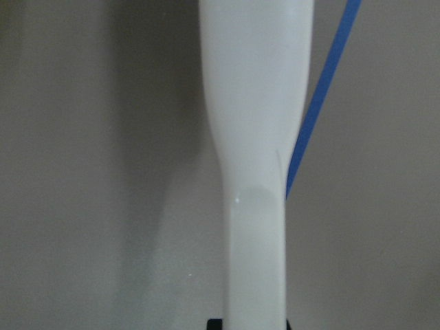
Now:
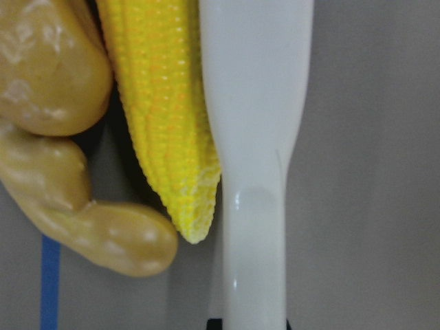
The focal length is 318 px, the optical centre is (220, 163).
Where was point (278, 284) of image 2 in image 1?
moved
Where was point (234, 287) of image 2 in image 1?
moved
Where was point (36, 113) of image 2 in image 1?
out of view
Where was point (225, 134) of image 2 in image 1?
moved
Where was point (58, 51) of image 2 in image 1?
out of view
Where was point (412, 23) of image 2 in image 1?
out of view
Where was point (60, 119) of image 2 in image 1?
out of view
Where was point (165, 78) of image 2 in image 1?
out of view
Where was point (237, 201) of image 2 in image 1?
moved
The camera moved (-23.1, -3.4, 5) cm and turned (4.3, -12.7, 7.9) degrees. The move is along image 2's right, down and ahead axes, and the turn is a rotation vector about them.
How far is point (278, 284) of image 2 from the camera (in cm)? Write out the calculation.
In image 1: it moved, so can't triangulate
Estimated depth ~ 10.7 cm
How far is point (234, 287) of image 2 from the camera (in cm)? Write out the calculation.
In image 1: it moved, so can't triangulate
Estimated depth ~ 10.8 cm
